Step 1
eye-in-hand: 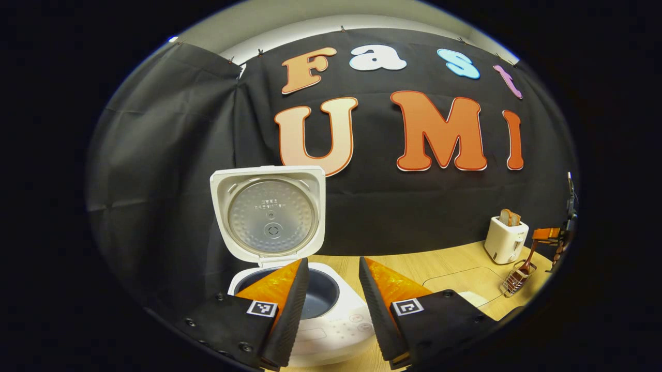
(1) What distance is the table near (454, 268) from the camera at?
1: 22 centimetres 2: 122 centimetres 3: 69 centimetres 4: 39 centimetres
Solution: 4
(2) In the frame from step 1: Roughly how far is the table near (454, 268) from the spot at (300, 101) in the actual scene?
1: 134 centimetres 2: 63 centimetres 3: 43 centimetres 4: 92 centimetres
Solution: 4
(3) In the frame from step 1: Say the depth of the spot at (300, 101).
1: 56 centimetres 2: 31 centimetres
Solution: 1
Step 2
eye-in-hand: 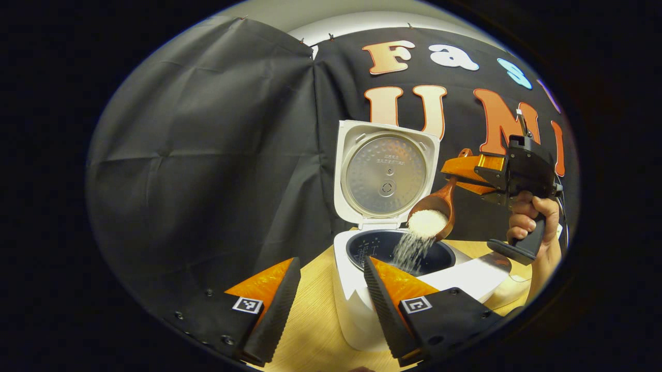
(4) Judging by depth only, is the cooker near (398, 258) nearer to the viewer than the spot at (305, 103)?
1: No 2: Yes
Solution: 2
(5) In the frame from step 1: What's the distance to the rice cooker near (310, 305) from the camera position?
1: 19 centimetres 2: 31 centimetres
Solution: 2
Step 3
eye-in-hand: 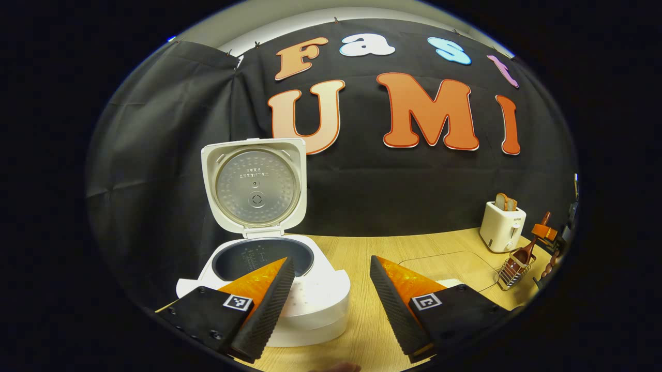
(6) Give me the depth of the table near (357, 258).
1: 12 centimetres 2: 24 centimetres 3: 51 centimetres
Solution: 3
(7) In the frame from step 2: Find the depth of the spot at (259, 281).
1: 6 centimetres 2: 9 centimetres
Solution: 2
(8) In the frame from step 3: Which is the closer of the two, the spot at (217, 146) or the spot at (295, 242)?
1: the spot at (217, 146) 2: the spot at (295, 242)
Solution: 1
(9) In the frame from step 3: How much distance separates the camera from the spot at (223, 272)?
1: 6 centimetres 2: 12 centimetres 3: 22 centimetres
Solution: 3
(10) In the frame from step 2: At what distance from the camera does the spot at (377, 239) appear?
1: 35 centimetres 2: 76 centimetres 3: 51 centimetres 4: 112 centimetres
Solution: 1
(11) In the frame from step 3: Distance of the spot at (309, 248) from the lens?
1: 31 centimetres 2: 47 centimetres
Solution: 1
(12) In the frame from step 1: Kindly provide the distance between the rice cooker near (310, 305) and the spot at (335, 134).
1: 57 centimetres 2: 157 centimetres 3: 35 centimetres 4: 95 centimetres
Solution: 1
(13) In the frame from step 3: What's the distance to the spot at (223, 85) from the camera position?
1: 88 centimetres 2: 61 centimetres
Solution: 2
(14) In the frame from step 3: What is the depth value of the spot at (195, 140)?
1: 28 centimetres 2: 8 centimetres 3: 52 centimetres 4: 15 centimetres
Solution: 3
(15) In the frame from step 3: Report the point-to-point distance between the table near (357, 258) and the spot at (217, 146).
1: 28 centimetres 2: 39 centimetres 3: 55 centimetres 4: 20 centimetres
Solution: 3
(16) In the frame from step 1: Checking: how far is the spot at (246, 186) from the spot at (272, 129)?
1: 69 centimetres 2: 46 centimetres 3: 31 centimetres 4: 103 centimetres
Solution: 2
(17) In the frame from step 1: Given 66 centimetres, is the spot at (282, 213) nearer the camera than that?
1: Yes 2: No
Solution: 1
